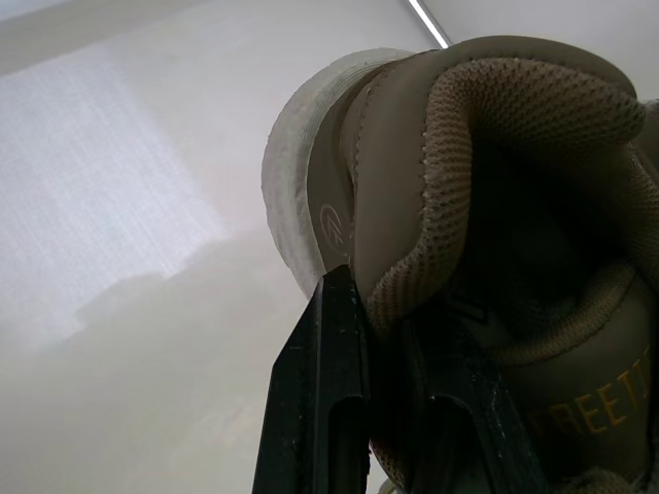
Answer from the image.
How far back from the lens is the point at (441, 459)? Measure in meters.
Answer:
0.062 m.
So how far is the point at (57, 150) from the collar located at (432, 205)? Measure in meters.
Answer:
0.622 m.
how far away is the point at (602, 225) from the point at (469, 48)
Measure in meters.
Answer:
0.047 m.
